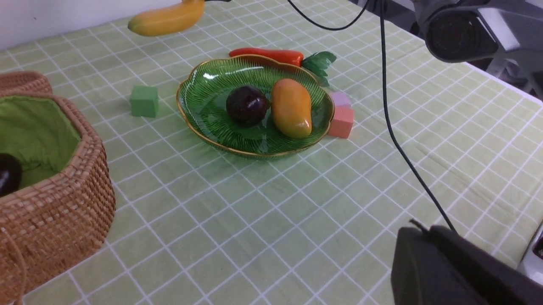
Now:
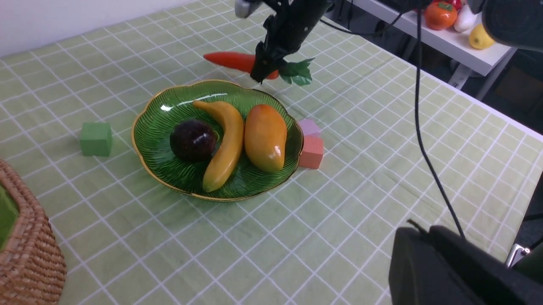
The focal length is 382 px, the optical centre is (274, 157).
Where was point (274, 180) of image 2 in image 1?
[303, 144]
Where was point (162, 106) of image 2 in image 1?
[204, 75]
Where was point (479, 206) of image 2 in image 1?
[509, 180]
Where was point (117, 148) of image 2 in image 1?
[162, 112]
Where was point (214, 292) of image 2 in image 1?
[247, 235]
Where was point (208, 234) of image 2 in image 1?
[243, 187]
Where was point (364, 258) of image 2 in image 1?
[390, 217]
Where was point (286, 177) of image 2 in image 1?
[315, 142]
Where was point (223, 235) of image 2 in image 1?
[257, 189]
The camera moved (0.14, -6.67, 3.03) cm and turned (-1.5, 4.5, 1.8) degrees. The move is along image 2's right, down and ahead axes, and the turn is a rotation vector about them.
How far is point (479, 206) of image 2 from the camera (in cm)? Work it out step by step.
Same point in image 1: (509, 180)
Lens distortion: small
With the camera's turn undone = (509, 180) rotated by (1.5, -4.5, -1.8) degrees = (470, 163)
Parallax in y = 163 − 206 = -43 px
Pixels from centre = 163 − 157 = 6 px
Depth = (focal length × move down − pixels from centre × move ahead) / parallax = (382 × (-6.67) − 6 × 3.03) / (-43) = (-2547.94 − 18.18) / (-43) = -2566.12 / (-43) = 59.7 cm
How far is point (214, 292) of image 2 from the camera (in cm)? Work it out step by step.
Same point in image 1: (247, 235)
Lens distortion: small
With the camera's turn undone = (247, 235) rotated by (1.5, -4.5, -1.8) degrees = (219, 227)
Parallax in y = 227 − 292 = -65 px
Pixels from centre = 227 − 157 = 70 px
Depth = (focal length × move down − pixels from centre × move ahead) / parallax = (382 × (-6.67) − 70 × 3.03) / (-65) = (-2547.94 − 212.1) / (-65) = -2760.04 / (-65) = 42.5 cm
